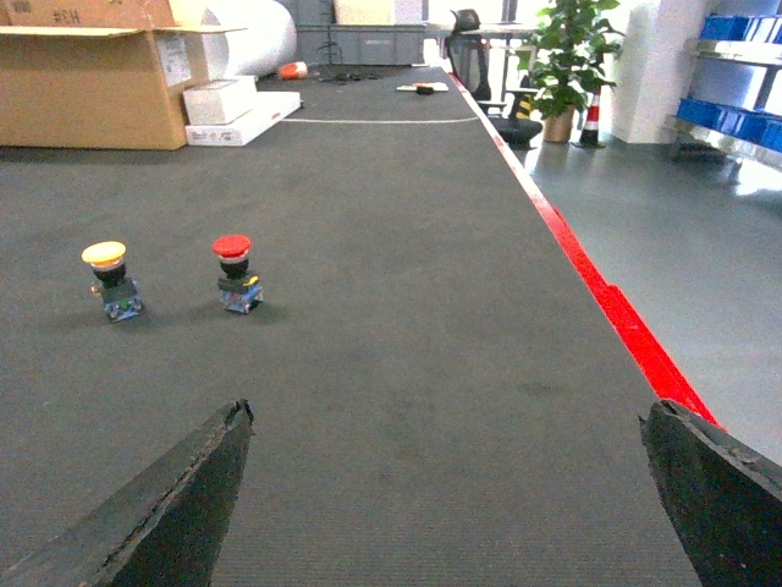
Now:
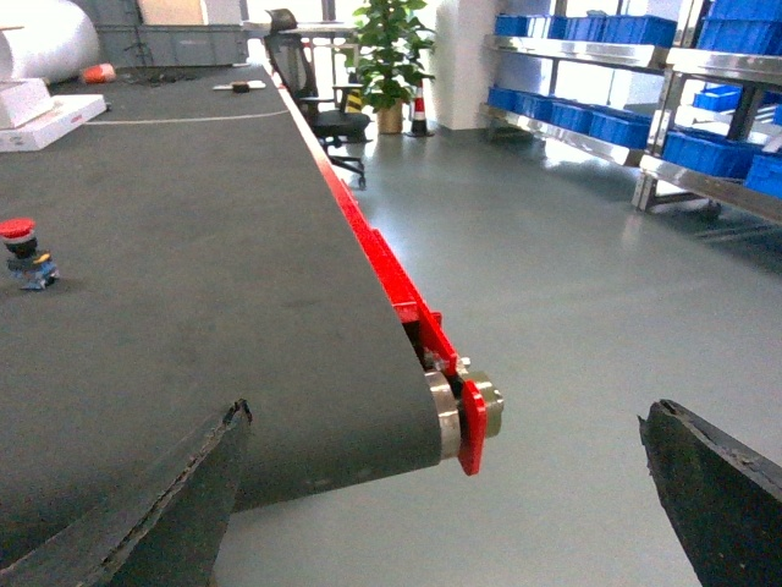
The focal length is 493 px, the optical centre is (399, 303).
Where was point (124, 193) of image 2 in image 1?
[320, 202]
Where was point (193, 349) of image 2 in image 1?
[414, 435]
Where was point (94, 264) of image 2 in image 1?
[296, 289]
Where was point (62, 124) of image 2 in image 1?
[264, 120]
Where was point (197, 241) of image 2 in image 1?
[400, 272]
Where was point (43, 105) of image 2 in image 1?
[250, 102]
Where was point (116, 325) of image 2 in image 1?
[323, 380]
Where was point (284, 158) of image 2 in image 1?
[482, 175]
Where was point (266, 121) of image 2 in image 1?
[455, 128]
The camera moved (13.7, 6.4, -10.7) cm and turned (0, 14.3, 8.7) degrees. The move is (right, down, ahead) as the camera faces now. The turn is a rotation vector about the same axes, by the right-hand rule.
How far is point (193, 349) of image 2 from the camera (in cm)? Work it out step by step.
Same point in image 1: (414, 435)
Lens distortion: small
Corrected for the turn = (414, 435) rotated by (0, -14.3, -8.7) degrees = (310, 443)
Parallax in x = 310 - 193 = 117 px
Pixels from centre = 310 - 399 = -89 px
Depth = (focal length * move right - pixels from centre * move ahead) / parallax = (493 * 13.7 - (-89) * (-10.7)) / 117 = (6754.1 - 952.3) / 117 = 5801.8 / 117 = 49.6 cm
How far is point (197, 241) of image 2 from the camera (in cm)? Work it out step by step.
Same point in image 1: (400, 272)
Lens distortion: small
Corrected for the turn = (400, 272) rotated by (0, -14.3, -8.7) degrees = (270, 281)
Parallax in x = 270 - 197 = 73 px
Pixels from centre = 270 - 399 = -129 px
Depth = (focal length * move right - pixels from centre * move ahead) / parallax = (493 * 13.7 - (-129) * (-10.7)) / 73 = (6754.1 - 1380.3) / 73 = 5373.8 / 73 = 73.6 cm
